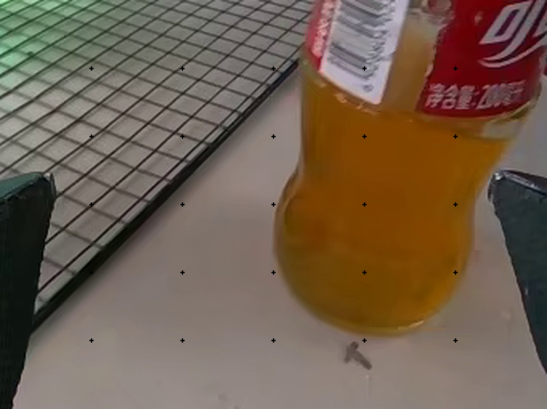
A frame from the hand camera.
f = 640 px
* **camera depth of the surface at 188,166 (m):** 0.233
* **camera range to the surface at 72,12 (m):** 0.316
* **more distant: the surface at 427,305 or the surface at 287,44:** surface at 287,44
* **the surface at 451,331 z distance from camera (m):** 0.193
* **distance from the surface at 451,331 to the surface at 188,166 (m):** 0.105
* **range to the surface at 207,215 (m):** 0.217
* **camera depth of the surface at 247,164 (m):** 0.236
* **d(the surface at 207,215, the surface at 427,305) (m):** 0.075
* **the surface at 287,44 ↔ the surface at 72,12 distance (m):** 0.113
